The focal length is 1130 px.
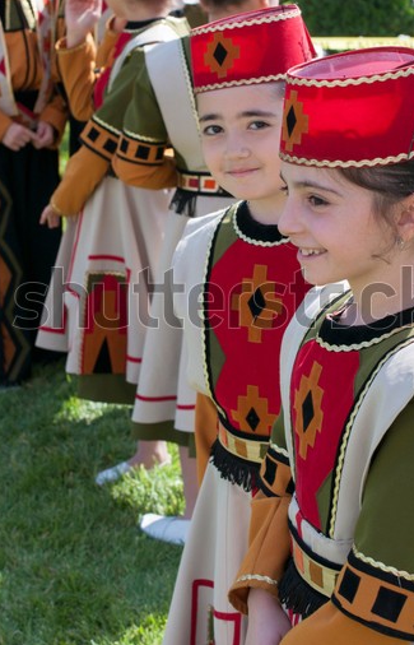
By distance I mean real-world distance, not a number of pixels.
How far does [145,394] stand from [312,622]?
2.08m

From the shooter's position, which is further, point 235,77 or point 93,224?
point 93,224

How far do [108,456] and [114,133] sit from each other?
1.28 m

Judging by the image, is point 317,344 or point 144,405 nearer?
point 317,344

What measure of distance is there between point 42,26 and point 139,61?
51.9 inches

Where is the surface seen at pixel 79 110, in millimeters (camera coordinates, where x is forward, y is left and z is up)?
(4493, 506, 842)

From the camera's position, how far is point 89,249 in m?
4.16

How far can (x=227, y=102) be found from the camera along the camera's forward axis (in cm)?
234

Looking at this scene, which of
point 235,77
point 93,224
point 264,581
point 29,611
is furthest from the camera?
point 93,224

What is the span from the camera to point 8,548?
369 centimetres

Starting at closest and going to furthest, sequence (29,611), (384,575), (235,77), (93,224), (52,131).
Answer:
(384,575), (235,77), (29,611), (93,224), (52,131)

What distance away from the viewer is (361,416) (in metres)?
1.63

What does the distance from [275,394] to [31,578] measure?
4.88ft

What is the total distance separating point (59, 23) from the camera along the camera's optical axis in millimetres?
4709

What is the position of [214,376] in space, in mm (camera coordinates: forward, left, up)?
(2439, -16, -117)

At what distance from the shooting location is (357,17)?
9.36 metres

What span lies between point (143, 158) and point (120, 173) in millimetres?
120

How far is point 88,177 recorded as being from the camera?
159 inches

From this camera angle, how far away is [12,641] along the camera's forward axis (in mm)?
3179

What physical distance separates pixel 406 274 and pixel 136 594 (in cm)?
195

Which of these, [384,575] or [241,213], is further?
[241,213]

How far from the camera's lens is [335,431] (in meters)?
1.69

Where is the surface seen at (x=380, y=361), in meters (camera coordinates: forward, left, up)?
(1.64, -0.25, -0.06)
